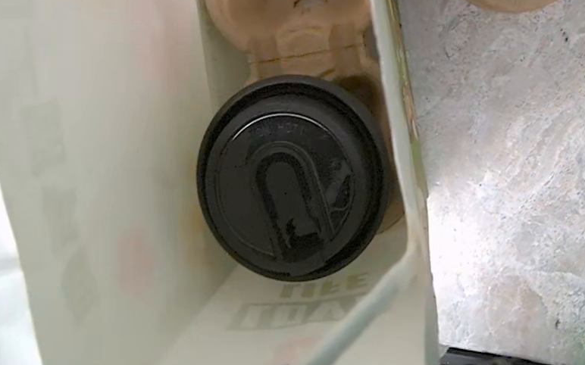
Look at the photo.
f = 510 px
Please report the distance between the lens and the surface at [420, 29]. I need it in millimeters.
322 millimeters or so.

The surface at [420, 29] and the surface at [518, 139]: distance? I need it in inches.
Looks like 3.8 inches.

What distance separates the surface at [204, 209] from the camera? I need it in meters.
Its depth is about 0.250 meters.

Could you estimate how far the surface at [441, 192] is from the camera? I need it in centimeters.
Around 34.4 centimeters.

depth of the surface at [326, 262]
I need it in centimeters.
Roughly 23.9 centimeters from the viewpoint.

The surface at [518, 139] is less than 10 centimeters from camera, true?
no

